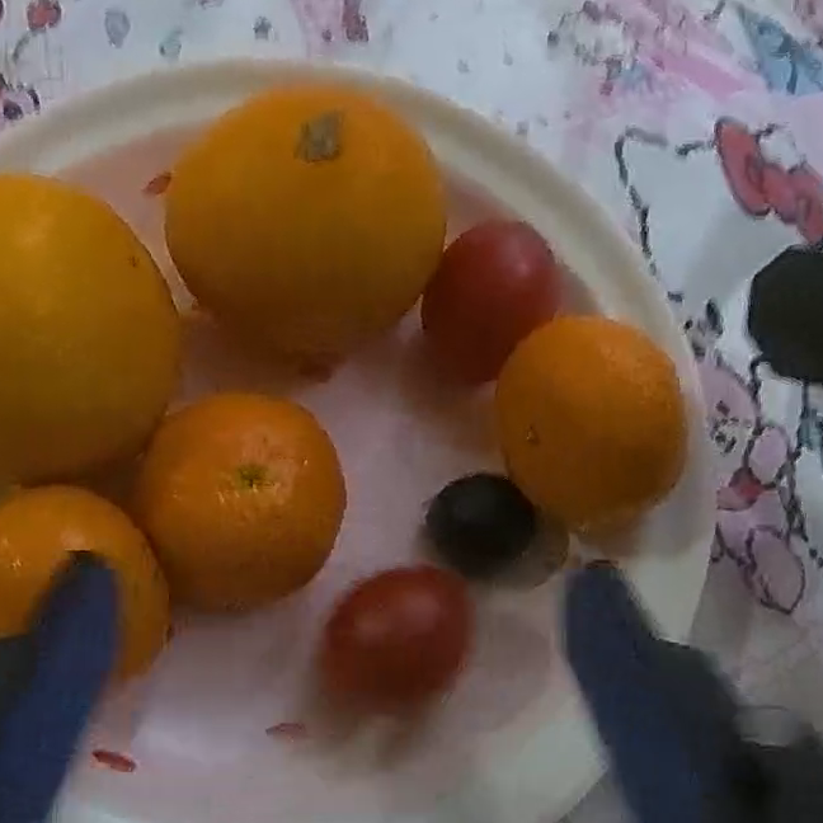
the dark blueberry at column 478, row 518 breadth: 22 mm.
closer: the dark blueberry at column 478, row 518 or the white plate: The white plate.
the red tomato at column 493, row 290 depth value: 172 mm.
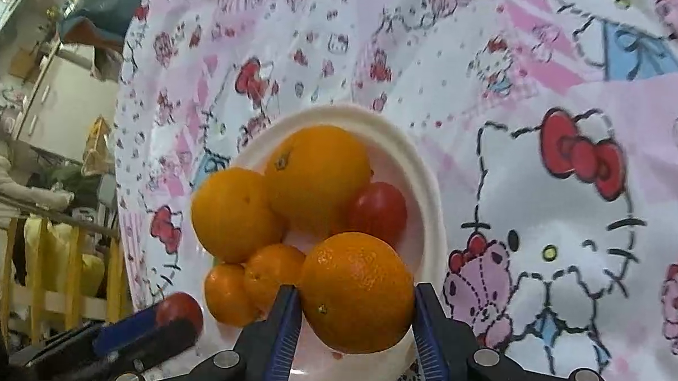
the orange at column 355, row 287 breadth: 37 mm.
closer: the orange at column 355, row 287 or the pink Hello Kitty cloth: The orange.
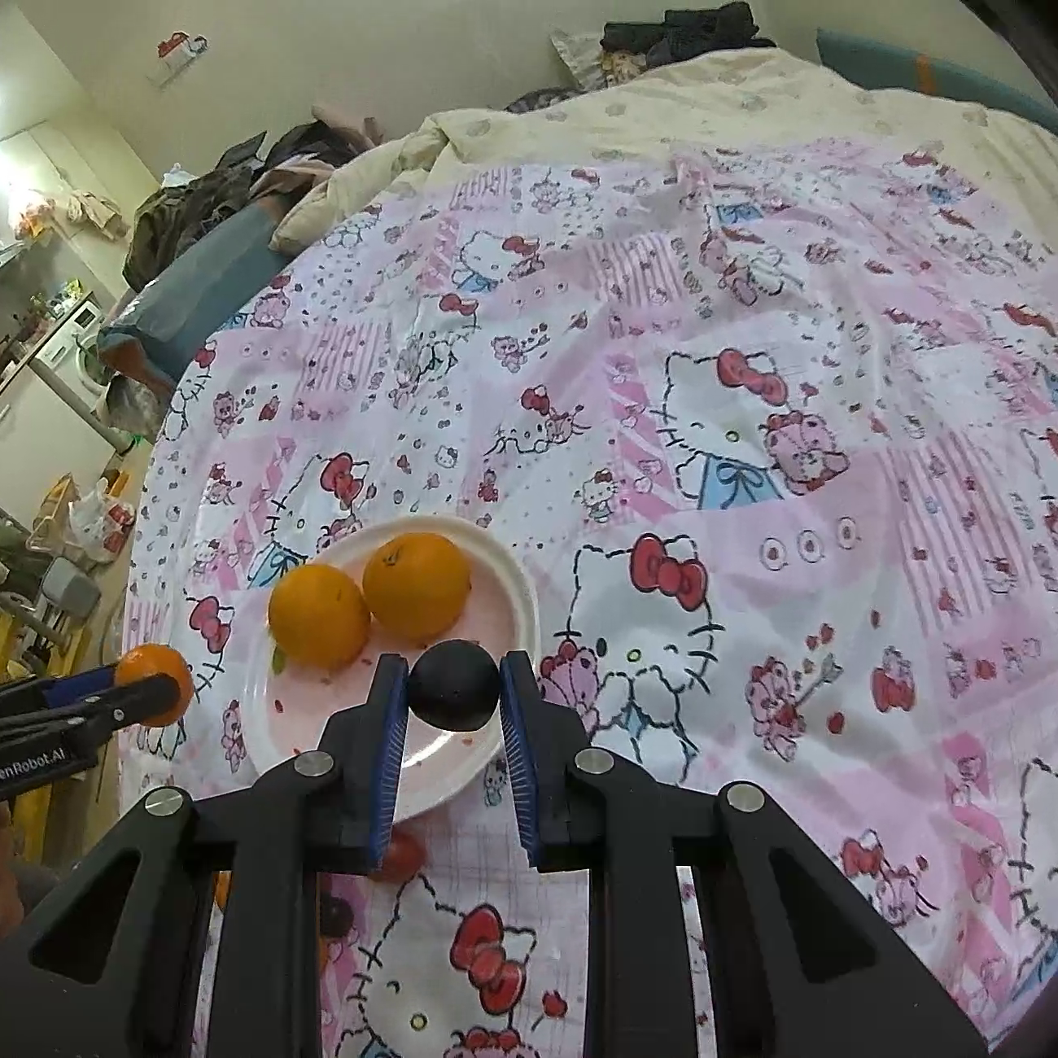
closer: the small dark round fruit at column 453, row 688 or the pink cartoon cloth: The small dark round fruit.
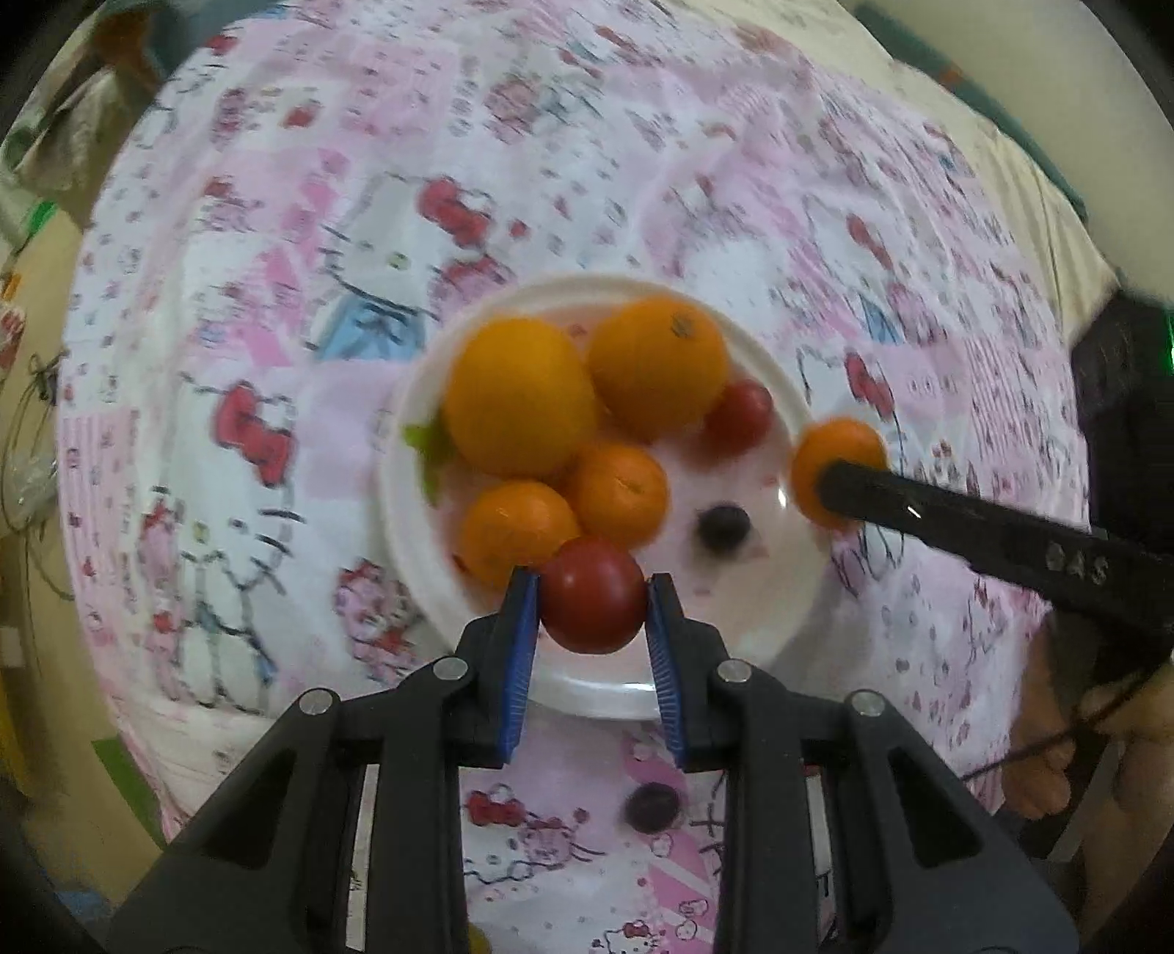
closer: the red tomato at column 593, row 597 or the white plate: The red tomato.
